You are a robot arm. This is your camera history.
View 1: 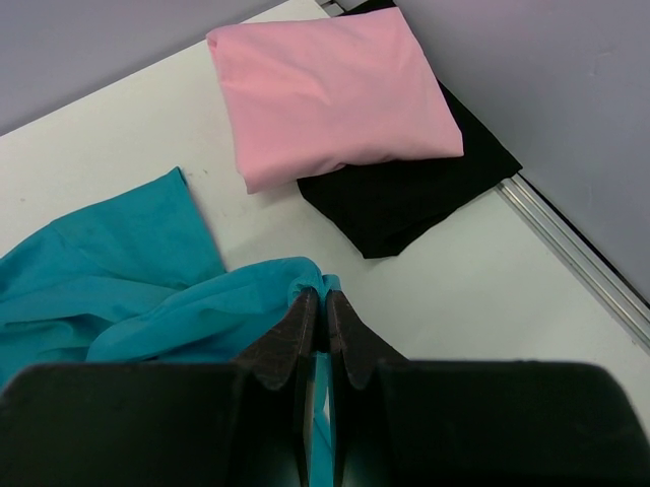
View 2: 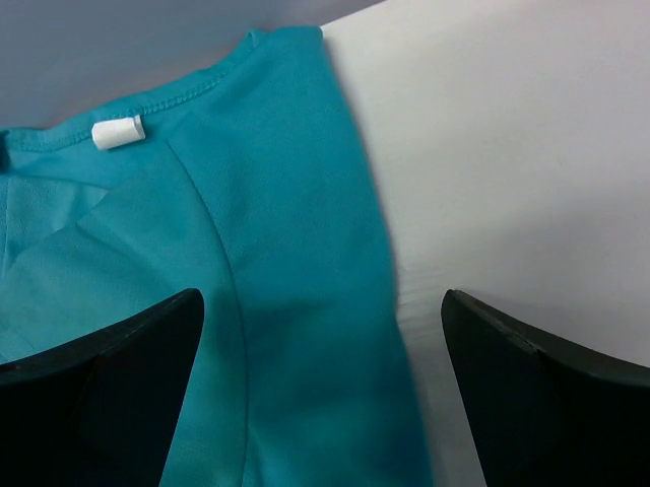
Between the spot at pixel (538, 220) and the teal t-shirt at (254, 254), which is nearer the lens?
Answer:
spot at pixel (538, 220)
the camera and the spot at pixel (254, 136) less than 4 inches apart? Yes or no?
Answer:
no
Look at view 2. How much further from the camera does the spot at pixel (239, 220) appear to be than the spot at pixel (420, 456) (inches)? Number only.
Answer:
1.1
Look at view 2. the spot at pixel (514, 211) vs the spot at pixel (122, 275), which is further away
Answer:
spot at pixel (122, 275)
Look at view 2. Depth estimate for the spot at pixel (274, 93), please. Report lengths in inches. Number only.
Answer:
6.9
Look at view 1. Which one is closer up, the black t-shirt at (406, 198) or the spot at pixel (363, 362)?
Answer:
spot at pixel (363, 362)
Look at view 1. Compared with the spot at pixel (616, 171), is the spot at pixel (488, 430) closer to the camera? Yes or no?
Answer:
yes
